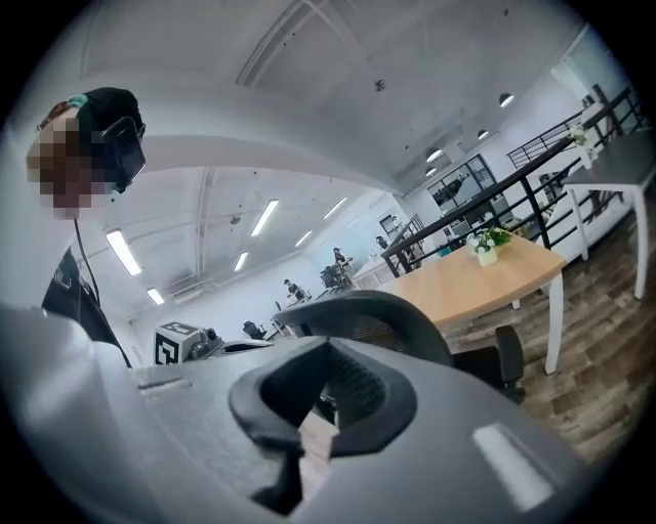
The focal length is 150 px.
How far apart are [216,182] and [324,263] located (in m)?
4.859

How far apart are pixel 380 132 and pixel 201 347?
4.805 metres

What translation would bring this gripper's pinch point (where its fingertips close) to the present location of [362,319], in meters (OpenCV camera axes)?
(0.048, 0.021, 0.079)

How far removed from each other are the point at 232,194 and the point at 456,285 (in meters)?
4.043

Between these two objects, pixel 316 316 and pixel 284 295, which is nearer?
pixel 316 316

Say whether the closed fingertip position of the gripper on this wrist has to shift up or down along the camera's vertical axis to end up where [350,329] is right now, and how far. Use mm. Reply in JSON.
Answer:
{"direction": "down", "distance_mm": 40}

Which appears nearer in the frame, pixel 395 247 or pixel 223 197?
pixel 395 247

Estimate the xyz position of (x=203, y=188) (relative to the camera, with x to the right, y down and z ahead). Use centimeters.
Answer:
(-214.4, -123.1, 205.9)

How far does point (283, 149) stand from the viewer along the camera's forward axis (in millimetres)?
1054

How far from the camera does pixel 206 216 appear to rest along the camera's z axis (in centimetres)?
267.7

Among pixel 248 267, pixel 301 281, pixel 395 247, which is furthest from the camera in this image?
pixel 301 281

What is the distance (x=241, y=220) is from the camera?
4.113 m

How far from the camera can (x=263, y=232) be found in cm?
564.5

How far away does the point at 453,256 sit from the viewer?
105.4cm

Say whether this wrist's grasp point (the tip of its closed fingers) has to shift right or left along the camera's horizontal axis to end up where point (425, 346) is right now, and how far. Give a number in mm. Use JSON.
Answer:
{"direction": "right", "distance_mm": 124}

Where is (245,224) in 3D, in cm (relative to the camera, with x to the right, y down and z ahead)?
(-262.8, -113.8, 442.8)

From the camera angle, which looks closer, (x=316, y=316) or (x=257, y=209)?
(x=316, y=316)

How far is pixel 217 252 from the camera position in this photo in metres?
4.722

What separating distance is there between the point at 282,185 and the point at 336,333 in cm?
439.6

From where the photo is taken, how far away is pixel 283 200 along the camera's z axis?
451.7 cm

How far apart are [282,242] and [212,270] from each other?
309.5 cm

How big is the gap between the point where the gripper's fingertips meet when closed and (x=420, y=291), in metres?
1.078

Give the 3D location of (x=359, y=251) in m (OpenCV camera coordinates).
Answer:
(1.241, -0.403, 6.357)

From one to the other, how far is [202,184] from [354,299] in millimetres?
3085

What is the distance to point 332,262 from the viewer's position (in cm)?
644.6

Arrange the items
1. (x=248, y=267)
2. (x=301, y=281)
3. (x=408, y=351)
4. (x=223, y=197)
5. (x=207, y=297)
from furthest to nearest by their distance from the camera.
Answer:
(x=301, y=281) → (x=248, y=267) → (x=207, y=297) → (x=223, y=197) → (x=408, y=351)

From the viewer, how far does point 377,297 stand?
0.168 m
